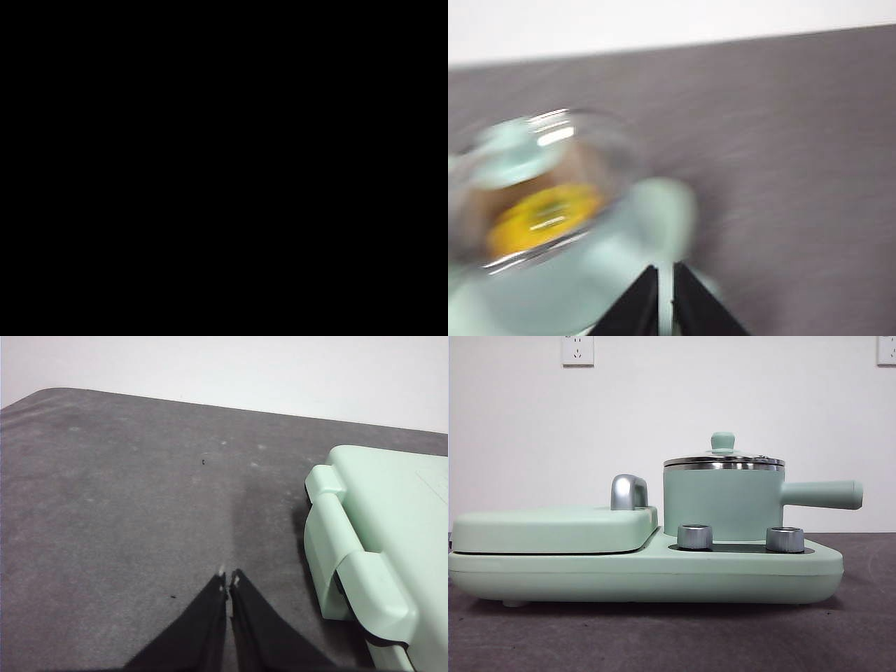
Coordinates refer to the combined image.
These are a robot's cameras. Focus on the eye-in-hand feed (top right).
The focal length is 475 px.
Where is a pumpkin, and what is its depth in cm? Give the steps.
Location: (541, 215)
Edges: (490, 238), (597, 194)
Size in the image = √((597 - 490)² + (238 - 194)²) = 116 px
Actual size ≈ 9.3 cm
Distance from the camera = focal length × actual size / size in the image = 475 × 9.3 / 116 = 38.1 cm
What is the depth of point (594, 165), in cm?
37.8
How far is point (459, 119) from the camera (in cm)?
74.1
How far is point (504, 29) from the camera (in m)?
0.831
